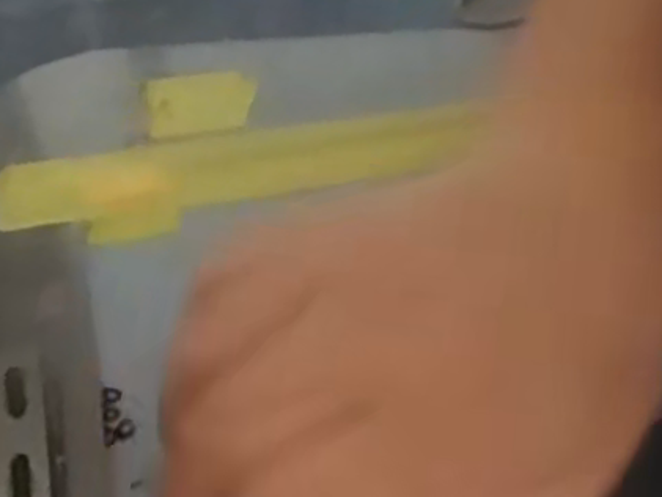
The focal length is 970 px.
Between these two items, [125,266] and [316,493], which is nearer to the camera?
[316,493]

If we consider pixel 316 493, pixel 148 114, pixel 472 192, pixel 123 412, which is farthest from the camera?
pixel 148 114

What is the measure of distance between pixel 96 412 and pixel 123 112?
10.6 centimetres

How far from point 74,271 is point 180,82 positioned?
0.260ft

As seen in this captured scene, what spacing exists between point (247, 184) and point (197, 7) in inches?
3.23

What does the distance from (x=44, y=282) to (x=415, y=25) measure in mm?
163

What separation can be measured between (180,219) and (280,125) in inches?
1.98

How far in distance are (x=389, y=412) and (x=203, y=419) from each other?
40 millimetres

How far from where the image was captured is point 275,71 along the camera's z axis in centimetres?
35.5

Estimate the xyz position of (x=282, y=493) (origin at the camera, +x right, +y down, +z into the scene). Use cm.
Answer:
(-1.0, 4.9, 19.9)

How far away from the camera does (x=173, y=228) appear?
1.068 ft

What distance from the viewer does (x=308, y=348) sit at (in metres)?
0.210

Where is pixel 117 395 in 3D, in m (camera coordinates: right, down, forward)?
(-0.065, 0.045, 0.304)

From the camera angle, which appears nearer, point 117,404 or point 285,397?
point 285,397

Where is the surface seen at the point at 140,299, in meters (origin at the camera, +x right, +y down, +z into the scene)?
(-0.061, 0.016, 0.316)

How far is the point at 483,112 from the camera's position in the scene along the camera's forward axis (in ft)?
1.130

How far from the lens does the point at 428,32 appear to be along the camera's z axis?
0.361 m

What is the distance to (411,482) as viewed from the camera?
7.89 inches

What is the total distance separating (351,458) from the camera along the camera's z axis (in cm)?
20.1

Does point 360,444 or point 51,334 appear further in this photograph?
point 51,334

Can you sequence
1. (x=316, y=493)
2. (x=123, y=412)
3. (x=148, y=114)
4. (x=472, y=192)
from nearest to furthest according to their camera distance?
(x=316, y=493)
(x=472, y=192)
(x=123, y=412)
(x=148, y=114)

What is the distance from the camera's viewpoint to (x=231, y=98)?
1.142 ft

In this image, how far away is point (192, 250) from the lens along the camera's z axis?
32.3cm
